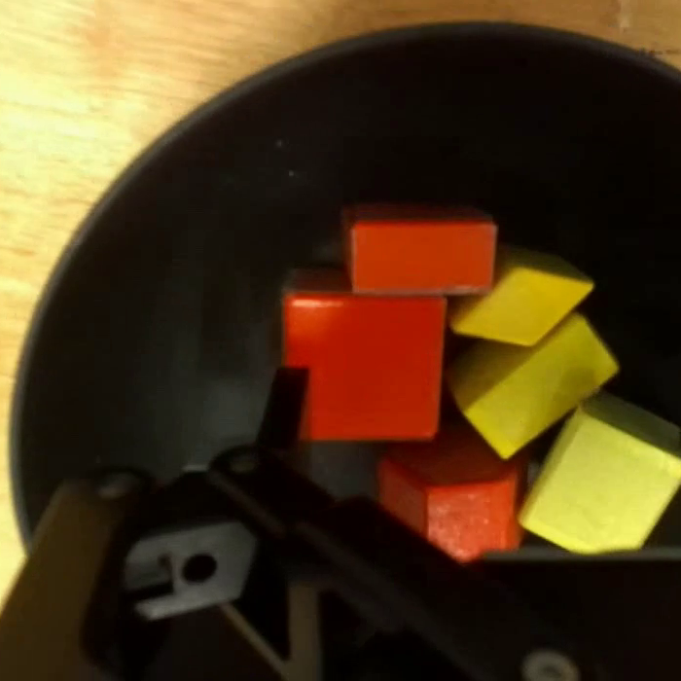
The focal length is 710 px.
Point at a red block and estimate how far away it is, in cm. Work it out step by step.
Pixel: (419, 246)
Edge pixels: (345, 249), (494, 249)
Span in the image = 494 - 345 = 149 px
Physical span ~ 3.2 cm
Depth = focal length * physical span / span in the image = 710 * 3.2 / 149 = 15.2 cm
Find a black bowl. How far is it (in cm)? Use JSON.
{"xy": [532, 123], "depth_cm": 15.1}
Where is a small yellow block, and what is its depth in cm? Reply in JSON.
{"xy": [541, 288], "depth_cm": 16.3}
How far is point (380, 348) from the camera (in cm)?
16.0
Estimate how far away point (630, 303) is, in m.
0.18
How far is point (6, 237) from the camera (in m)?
0.18
